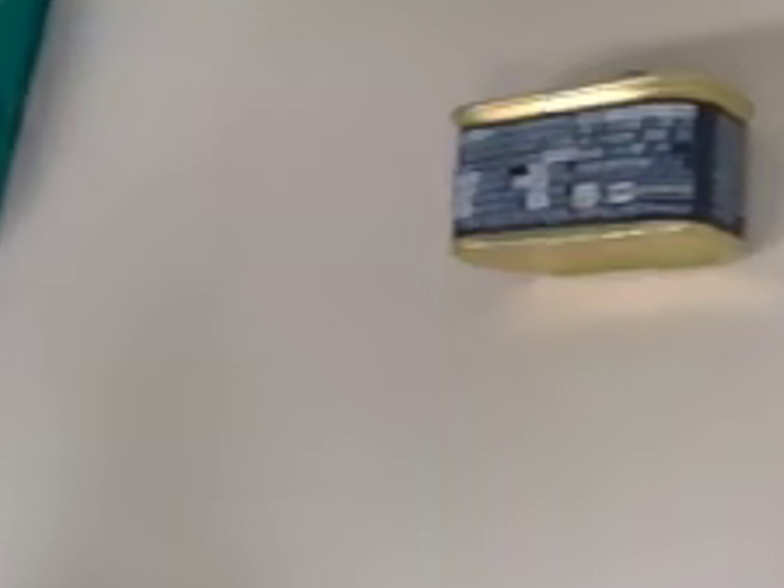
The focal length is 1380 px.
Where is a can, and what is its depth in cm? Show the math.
Position in the image: (600, 180)
Edges: (453, 175), (747, 175)
Apparent size = 747 - 453 = 294 px
Actual size ≈ 9.7 cm
Depth = focal length × actual size / apparent size = 1380 × 9.7 / 294 = 45.5 cm
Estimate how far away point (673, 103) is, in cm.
42.7
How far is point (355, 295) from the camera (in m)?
0.552
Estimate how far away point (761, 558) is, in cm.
42.2
